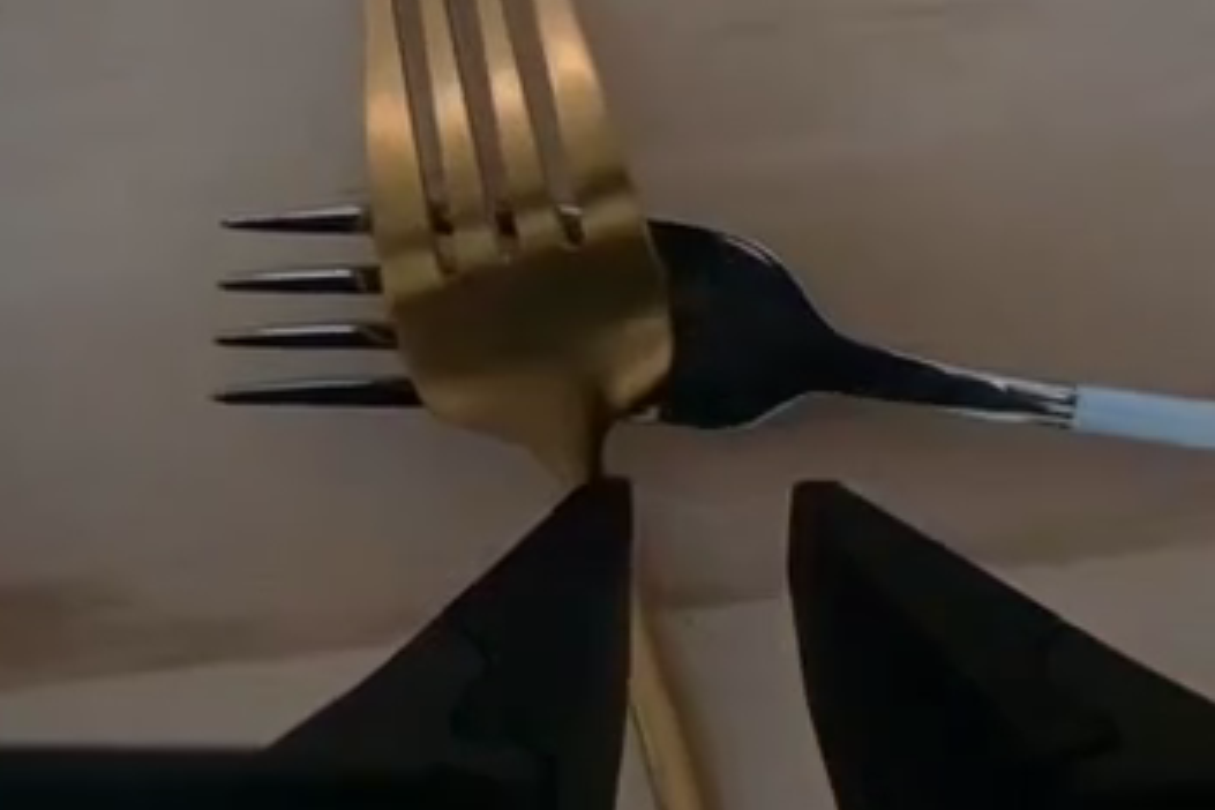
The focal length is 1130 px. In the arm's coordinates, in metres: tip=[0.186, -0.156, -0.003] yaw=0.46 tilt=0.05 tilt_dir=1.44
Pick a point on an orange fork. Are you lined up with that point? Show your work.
Orange fork: pixel (960, 385)
Spot straight below the gripper: (709, 478)
Error right in the image ≈ 0.026 m
Error up in the image ≈ 0.012 m
Image right, in the arm's axes = (cos(yaw), sin(yaw)) = (cos(0.46), sin(0.46)) = (0.896, 0.444)
Image up, in the arm's axes = (-sin(yaw), cos(yaw)) = (-0.444, 0.896)
Move = error right × image right + error up × image up = 0.026 × (0.896, 0.444) + 0.012 × (-0.444, 0.896) = (0.018, 0.022) m
Target = tip + move = (0.186, -0.156) + (0.018, 0.022) = (0.204, -0.134) m
Distance to move = √(0.018² + 0.022²) = 0.028 m
Lined up (within 0.02 m)? 0.028 ≥ 0.02, so no
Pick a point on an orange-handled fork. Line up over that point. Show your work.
Orange-handled fork: pixel (1133, 417)
Spot straight below the gripper: (709, 478)
Error right in the image ≈ 0.045 m
Error up in the image ≈ 0.008 m
Image right, in the arm's axes = (cos(yaw), sin(yaw)) = (cos(0.46), sin(0.46)) = (0.896, 0.444)
Image up, in the arm's axes = (-sin(yaw), cos(yaw)) = (-0.444, 0.896)
Move = error right × image right + error up × image up = 0.045 × (0.896, 0.444) + 0.008 × (-0.444, 0.896) = (0.037, 0.027) m
Target = tip + move = (0.186, -0.156) + (0.037, 0.027) = (0.223, -0.129) m
Distance to move = √(0.037² + 0.027²) = 0.046 m
Lined up before moving (within 0.02 m)? 0.046 ≥ 0.02, so no
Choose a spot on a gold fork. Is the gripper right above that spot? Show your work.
Gold fork: pixel (503, 199)
Spot straight below the gripper: (709, 478)
Error right in the image ≈ -0.021 m
Error up in the image ≈ 0.033 m
Image right, in the arm's axes = (cos(yaw), sin(yaw)) = (cos(0.46), sin(0.46)) = (0.896, 0.444)
Image up, in the arm's axes = (-sin(yaw), cos(yaw)) = (-0.444, 0.896)
Move = error right × image right + error up × image up = -0.021 × (0.896, 0.444) + 0.033 × (-0.444, 0.896) = (-0.033, 0.020) m
Target = tip + move = (0.186, -0.156) + (-0.033, 0.020) = (0.153, -0.136) m
Distance to move = √((-0.033)² + 0.020²) = 0.039 m
Lined up (within 0.02 m)? 0.039 ≥ 0.02, so no
